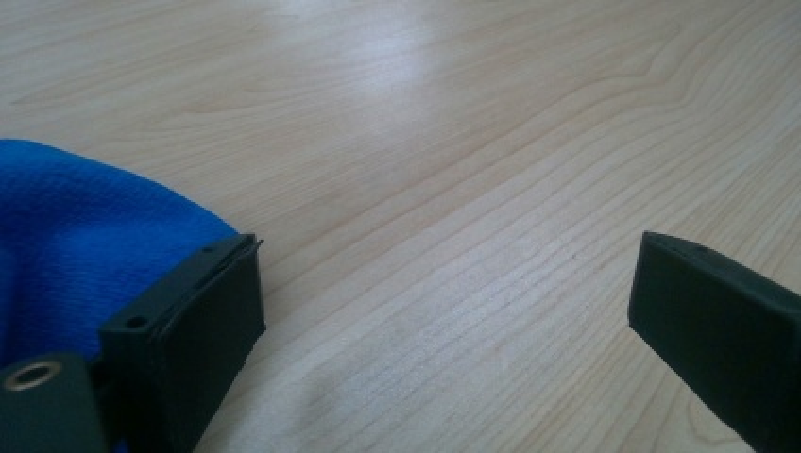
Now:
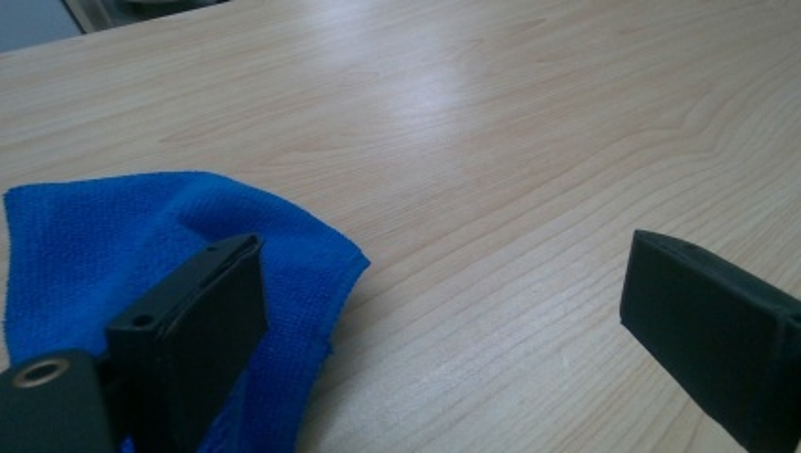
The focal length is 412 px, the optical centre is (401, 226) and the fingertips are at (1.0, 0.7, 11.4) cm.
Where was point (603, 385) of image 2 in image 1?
[548, 392]
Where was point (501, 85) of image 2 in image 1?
[443, 29]
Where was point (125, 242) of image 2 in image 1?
out of view
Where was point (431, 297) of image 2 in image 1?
[343, 289]
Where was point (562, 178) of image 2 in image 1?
[509, 137]
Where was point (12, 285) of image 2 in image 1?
out of view
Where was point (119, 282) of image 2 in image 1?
out of view
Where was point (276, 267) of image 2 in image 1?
[104, 270]
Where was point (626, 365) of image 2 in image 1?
[577, 364]
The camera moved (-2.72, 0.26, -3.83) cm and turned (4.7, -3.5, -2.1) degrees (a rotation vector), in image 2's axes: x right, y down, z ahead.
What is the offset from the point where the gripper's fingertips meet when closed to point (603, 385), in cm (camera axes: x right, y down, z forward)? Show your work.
In image 1: (548, 392)
Lens distortion: small
Without the rotation = (548, 392) rotated by (-4.7, 3.5, 2.1) degrees = (576, 444)
Shift in y = 444 - 385 = 59 px
Pixels from centre = 444 - 226 = 218 px
Depth = (focal length * move down - pixels from centre * move ahead) / shift = (412 * 0.26 - 218 * (-3.83)) / 59 = (107.12 - (-834.94)) / 59 = 942.06 / 59 = 16.0 cm
Right of the camera = (x - centre x) * depth / focal length = (603 - 401) * 16.0 / 412 = 7.8 cm
Down from the camera = (y - centre y) * depth / focal length = (385 - 226) * 16.0 / 412 = 6.2 cm
Offset = (right, down, depth) - fingertips = (7.8, 6.2, 16.0) - (1.0, 0.7, 11.4) = (6.8, 5.5, 4.6) cm
Would the fingertips close on that exact spot? no
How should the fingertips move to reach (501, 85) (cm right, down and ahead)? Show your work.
In image 1: (443, 29)
Lens distortion: small
Without the rotation = (443, 29) rotated by (-4.7, 3.5, 2.1) degrees = (473, 70)
Shift in x = 473 - 501 = -28 px
Pixels from centre = 473 - 401 = 72 px
Depth = (focal length * move right - pixels from centre * move ahead) / shift = (412 * (-2.72) - 72 * (-3.83)) / (-28) = (-1120.64 - (-275.76)) / (-28) = -844.88 / (-28) = 30.2 cm
Right of the camera = (x - centre x) * depth / focal length = (501 - 401) * 30.2 / 412 = 7.3 cm
Down from the camera = (y - centre y) * depth / focal length = (85 - 226) * 30.2 / 412 = -10.3 cm
Offset = (right, down, depth) - fingertips = (7.3, -10.3, 30.2) - (1.0, 0.7, 11.4) = (6.3, -11.0, 18.8) cm
Would the fingertips close on that exact spot? no
